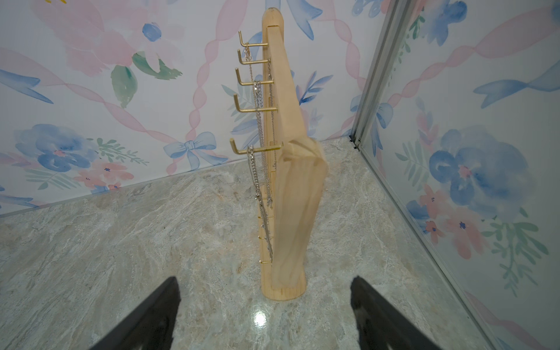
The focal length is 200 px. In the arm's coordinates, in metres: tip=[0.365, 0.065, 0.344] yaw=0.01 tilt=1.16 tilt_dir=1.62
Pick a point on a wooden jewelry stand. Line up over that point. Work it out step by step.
Wooden jewelry stand: pixel (298, 174)
Where the gripper would land: (285, 334)
Error right in the image ≈ 0.017 m
Error up in the image ≈ 0.045 m
Image right, in the arm's axes = (cos(yaw), sin(yaw)) = (cos(0.01), sin(0.01)) = (1.000, 0.010)
Image up, in the arm's axes = (-sin(yaw), cos(yaw)) = (-0.010, 1.000)
Move = error right × image right + error up × image up = 0.017 × (1.000, 0.010) + 0.045 × (-0.010, 1.000) = (0.017, 0.045) m
Goal = tip + move = (0.365, 0.065) + (0.017, 0.045) = (0.382, 0.110) m
Distance to move = √(0.017² + 0.045²) = 0.048 m
Lined up to begin with (within 0.02 m)? 0.048 ≥ 0.02, so no
